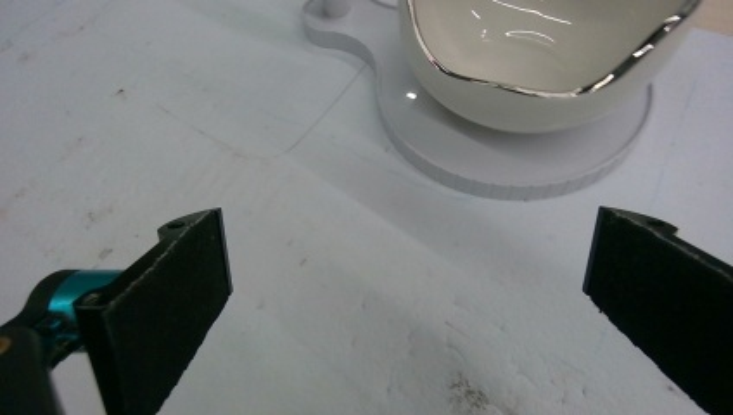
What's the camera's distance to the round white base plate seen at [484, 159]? 21.8 cm
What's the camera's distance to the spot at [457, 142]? 22.6 cm
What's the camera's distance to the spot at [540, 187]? 20.9 cm
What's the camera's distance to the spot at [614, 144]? 21.4 cm
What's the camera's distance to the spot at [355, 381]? 18.2 cm
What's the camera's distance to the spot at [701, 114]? 23.1 cm
